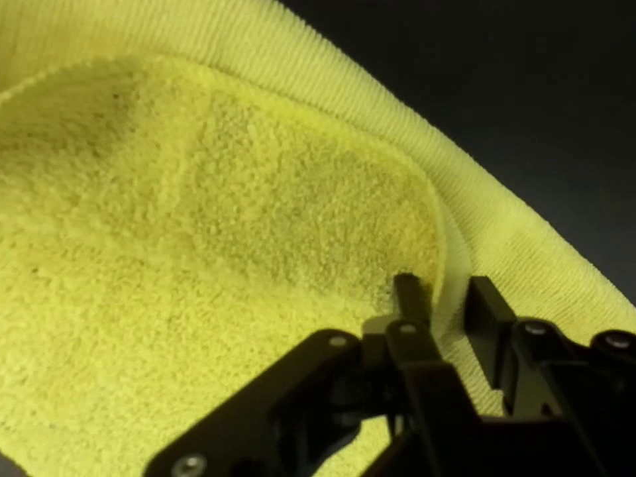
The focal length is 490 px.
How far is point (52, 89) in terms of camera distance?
140 millimetres

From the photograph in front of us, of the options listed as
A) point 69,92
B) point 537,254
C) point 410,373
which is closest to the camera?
point 410,373

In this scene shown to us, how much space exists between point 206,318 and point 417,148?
0.088 meters

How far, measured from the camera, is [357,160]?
151 mm

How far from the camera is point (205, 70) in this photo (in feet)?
0.464

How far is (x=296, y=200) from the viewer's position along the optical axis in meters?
0.153

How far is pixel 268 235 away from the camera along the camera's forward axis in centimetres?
15.5

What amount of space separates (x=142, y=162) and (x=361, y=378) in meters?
0.088

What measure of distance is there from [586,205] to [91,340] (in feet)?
0.582

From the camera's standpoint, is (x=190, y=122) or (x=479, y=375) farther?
(x=479, y=375)

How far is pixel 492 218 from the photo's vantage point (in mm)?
160

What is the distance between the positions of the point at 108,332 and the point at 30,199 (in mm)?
47

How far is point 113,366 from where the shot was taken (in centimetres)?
16.6

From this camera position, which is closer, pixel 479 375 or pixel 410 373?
pixel 410 373

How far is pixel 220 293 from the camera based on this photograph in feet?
0.532

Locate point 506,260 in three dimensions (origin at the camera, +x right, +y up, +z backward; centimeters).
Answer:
(6.6, -0.8, -16.5)

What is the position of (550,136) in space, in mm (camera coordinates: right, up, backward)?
(81, 35, -163)
